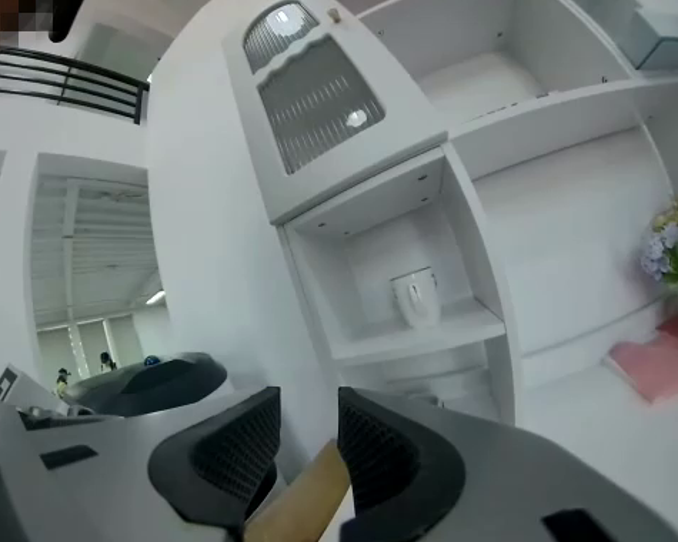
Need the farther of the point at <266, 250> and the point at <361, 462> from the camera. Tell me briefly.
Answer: My answer is the point at <266, 250>.
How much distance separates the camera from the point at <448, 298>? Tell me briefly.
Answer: The camera is 0.496 m from the point at <448, 298>.
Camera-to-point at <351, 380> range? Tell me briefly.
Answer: Depth: 0.376 m.
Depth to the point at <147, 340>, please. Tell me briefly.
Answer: Looks like 4.001 m.
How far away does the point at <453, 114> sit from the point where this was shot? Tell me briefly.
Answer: The depth is 0.456 m.
